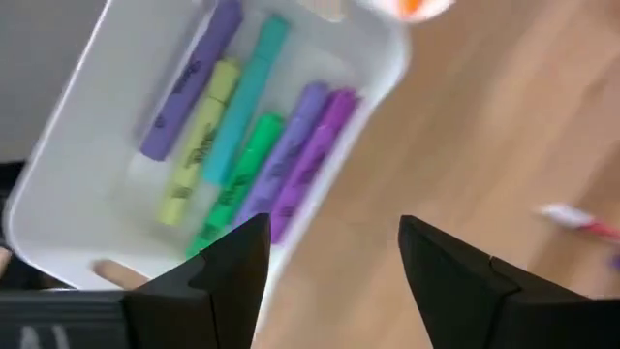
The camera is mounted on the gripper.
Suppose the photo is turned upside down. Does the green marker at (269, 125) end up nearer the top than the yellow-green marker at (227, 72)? yes
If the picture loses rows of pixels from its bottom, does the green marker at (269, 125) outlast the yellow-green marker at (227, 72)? no
